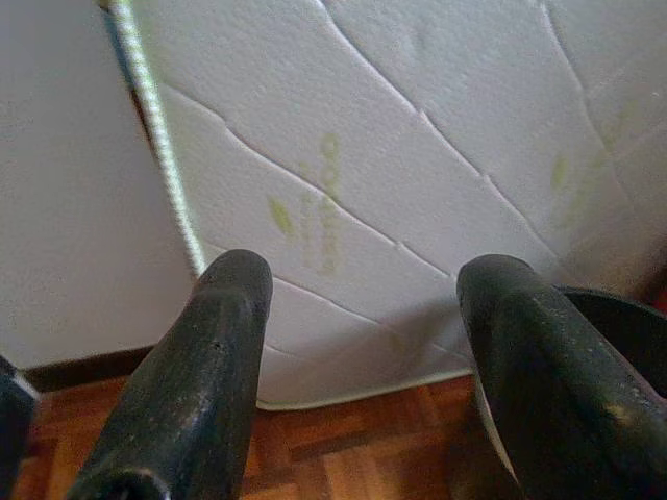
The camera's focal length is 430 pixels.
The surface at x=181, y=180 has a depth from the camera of 32 cm.
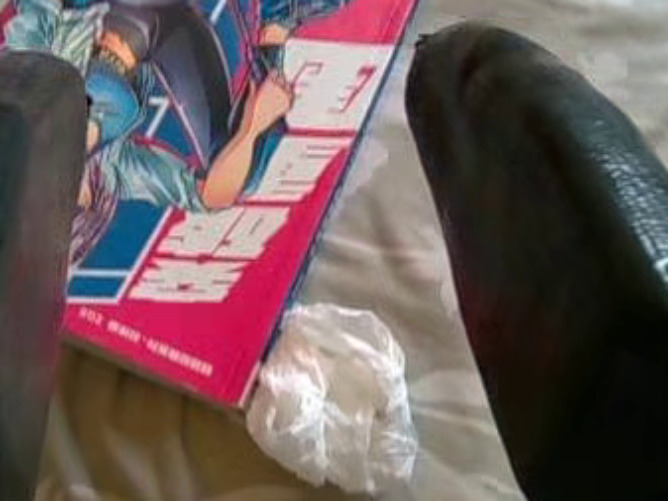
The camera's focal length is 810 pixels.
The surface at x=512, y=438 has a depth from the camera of 8 cm.
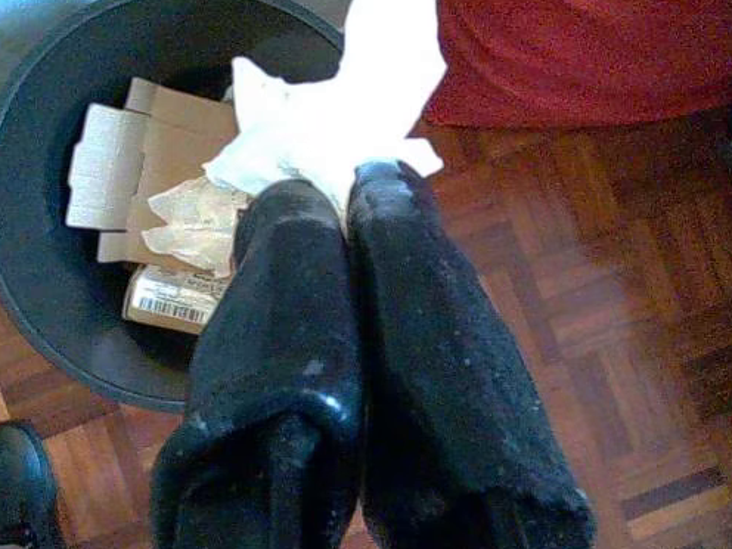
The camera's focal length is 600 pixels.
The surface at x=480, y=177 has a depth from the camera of 69 cm.
